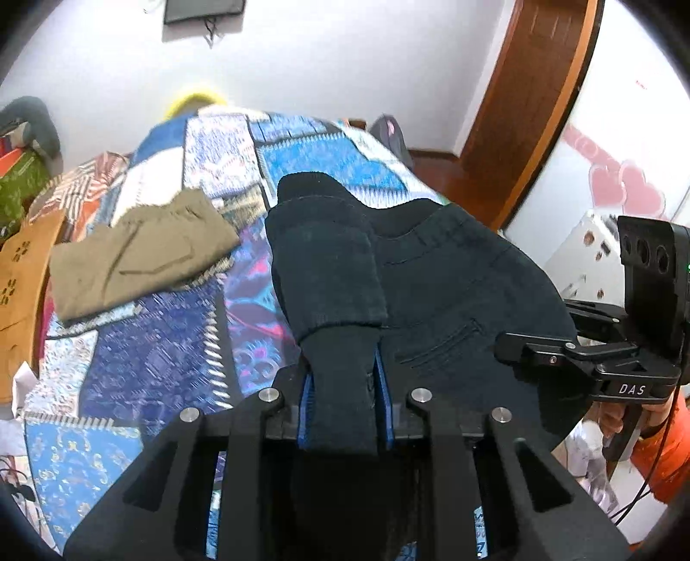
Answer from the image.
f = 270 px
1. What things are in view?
There is a bed with a patchwork cover, a dark garment, a folded brown garment, a wooden door, black grippers and a wooden tray-like board.
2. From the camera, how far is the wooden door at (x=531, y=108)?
Approx. 128.0 cm
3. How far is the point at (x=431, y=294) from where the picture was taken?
Approx. 16.9 cm
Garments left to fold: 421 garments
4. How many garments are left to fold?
There are 421 garments left to fold.
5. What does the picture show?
A gripper holds a dark garment over a bed with a patchwork cover, where a folded brown garment lies, while another gripper device is held at the right.
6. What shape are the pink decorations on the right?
They are heart-shaped.
